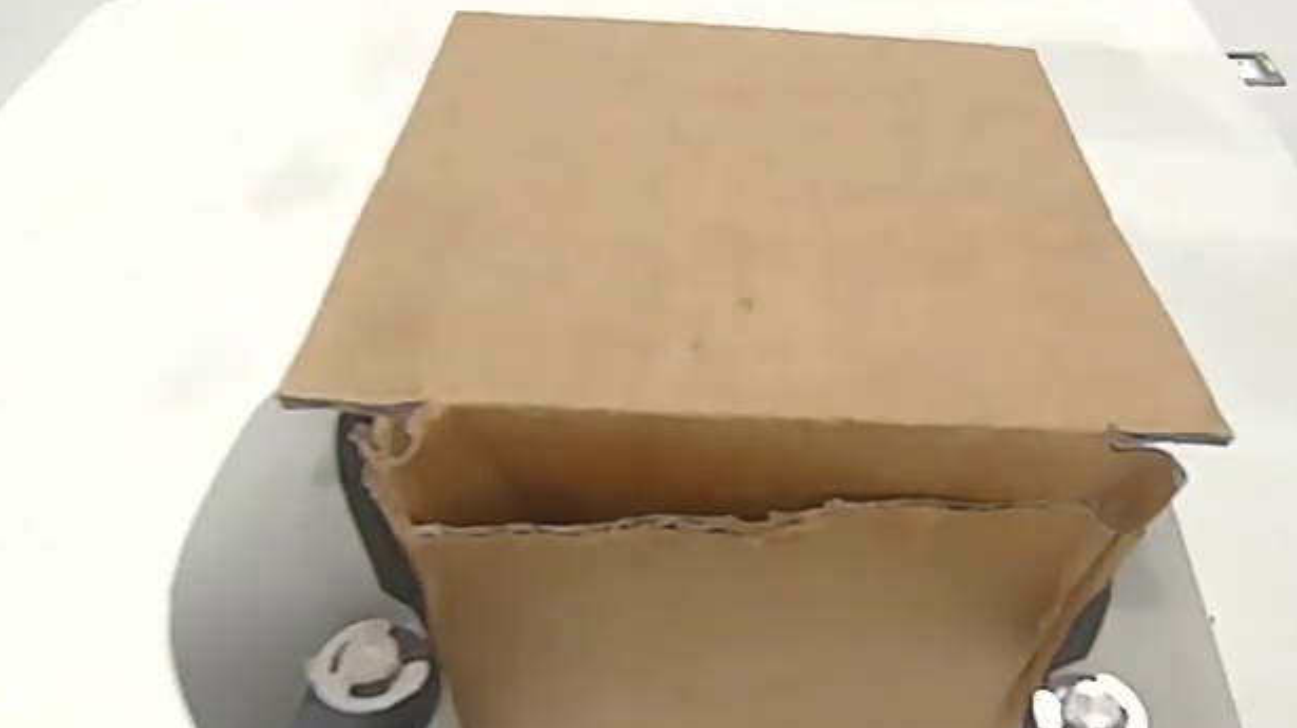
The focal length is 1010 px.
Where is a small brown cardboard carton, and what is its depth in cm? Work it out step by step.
Pixel: (770, 376)
Edges: (379, 415), (1169, 456)
Apparent size = √((1169 − 379)² + (456 − 415)²) = 791 px
Physical size ≈ 7.0 cm
Distance = focal length × physical size / apparent size = 1010 × 7.0 / 791 = 8.9 cm
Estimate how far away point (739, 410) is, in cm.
8.7
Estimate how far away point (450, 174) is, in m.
0.11
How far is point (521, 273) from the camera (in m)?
0.10
